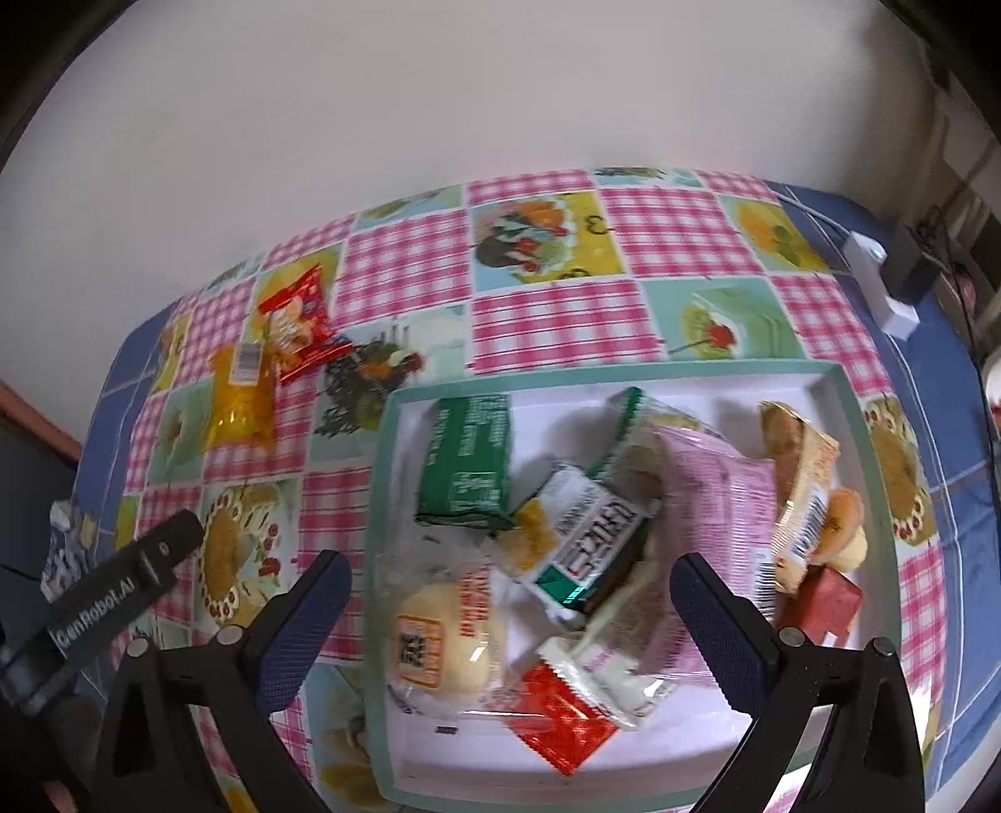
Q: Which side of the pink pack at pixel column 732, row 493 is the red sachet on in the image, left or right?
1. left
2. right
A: 1
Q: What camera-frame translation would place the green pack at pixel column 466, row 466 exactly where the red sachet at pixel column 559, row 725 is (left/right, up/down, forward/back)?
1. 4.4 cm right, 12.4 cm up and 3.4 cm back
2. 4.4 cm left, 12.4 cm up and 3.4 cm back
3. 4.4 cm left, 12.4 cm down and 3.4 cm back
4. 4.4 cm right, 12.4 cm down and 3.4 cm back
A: 4
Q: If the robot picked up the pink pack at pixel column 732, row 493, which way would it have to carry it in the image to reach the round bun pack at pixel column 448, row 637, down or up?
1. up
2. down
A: 2
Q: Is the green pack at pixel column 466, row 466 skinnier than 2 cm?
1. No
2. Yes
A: 1
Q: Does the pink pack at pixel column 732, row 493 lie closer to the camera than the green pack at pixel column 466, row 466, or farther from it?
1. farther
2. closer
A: 2
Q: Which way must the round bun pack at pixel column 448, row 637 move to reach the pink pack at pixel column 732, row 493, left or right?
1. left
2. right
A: 2
